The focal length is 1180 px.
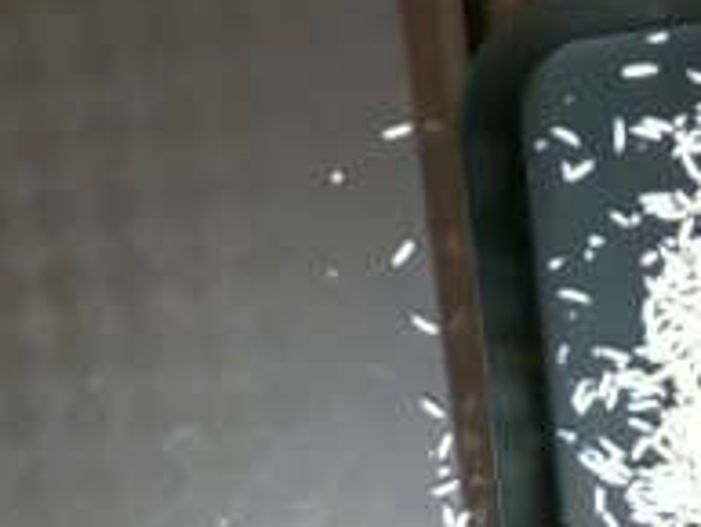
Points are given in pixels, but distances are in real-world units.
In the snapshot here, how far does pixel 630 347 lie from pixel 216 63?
0.112 meters

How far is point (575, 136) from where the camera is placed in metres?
0.257

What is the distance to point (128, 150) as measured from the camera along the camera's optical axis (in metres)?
0.276

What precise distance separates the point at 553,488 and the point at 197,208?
104 millimetres

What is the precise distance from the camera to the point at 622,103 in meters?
0.255

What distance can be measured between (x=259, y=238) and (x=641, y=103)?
89mm

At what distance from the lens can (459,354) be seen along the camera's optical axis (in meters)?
0.270

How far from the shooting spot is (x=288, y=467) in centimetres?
28.2

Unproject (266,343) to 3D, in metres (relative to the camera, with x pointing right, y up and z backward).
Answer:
(-0.020, -0.019, -0.278)

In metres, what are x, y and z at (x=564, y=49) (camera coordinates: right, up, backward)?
(0.045, 0.045, -0.255)

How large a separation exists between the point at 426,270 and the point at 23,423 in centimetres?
11.0

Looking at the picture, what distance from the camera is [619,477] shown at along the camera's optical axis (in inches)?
10.56

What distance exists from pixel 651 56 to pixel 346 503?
12.2 cm

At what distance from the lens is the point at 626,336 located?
0.862 feet

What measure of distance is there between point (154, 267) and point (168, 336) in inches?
0.67

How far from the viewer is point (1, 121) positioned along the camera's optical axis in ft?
0.922

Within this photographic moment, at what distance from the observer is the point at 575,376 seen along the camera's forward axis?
26.7 centimetres

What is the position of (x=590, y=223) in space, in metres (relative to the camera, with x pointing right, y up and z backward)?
(0.051, 0.009, -0.260)
